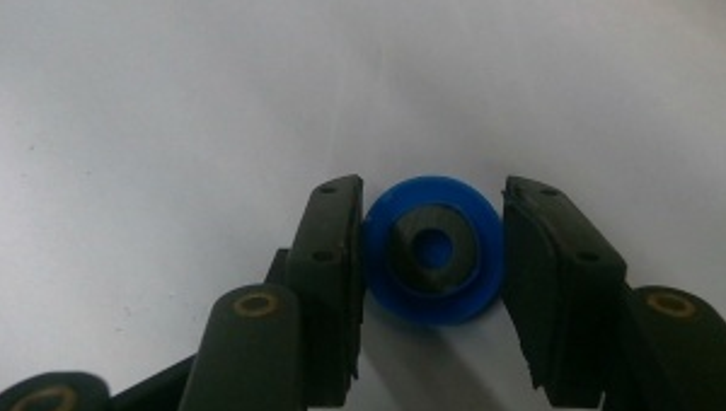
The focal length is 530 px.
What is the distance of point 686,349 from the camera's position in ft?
0.19

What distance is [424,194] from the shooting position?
0.09 metres

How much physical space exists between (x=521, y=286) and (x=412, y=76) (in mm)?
62

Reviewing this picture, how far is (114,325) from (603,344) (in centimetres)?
9.1

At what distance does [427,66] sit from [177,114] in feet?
0.20

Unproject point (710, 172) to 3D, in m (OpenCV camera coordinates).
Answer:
(0.079, -0.007, 0.115)

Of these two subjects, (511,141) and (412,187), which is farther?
(511,141)

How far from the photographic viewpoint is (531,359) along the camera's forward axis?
0.269ft

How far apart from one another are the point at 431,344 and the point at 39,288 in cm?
8.1

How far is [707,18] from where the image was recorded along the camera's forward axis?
128 millimetres

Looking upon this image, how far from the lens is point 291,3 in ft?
0.44

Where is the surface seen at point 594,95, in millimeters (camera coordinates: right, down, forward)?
(55, -26, 122)

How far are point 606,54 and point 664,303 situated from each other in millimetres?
80

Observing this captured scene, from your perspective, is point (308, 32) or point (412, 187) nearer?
point (412, 187)

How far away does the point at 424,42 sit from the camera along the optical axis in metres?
0.13

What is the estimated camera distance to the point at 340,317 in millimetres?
72

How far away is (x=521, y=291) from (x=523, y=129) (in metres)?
0.05

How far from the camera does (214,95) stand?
125mm

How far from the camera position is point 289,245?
11.3cm

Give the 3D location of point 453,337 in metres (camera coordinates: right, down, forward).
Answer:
(0.018, 0.026, 0.104)

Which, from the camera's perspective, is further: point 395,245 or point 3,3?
point 3,3
